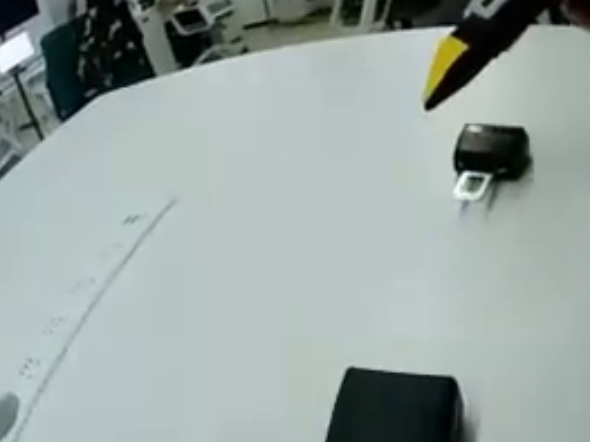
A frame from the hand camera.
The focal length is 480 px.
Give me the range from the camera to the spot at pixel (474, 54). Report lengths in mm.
257 mm
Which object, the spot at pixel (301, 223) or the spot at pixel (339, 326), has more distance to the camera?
the spot at pixel (301, 223)
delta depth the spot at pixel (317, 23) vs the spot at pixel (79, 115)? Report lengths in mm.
3050 mm
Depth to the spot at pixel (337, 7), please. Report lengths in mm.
2344 mm
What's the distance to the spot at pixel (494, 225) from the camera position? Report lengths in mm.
282 mm
